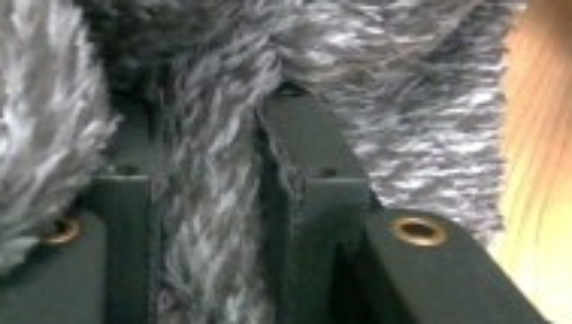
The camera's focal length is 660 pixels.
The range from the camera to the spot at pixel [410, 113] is 11.6 centimetres.
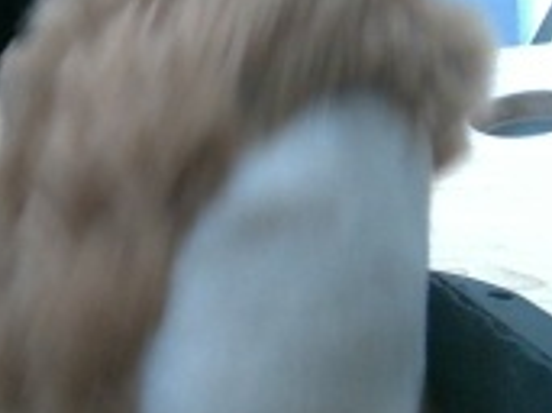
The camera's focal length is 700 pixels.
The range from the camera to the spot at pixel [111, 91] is 8.3 centimetres.
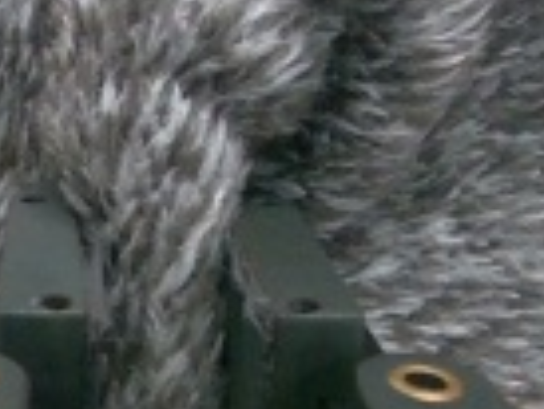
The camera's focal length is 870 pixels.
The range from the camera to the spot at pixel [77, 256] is 9.2 centimetres.
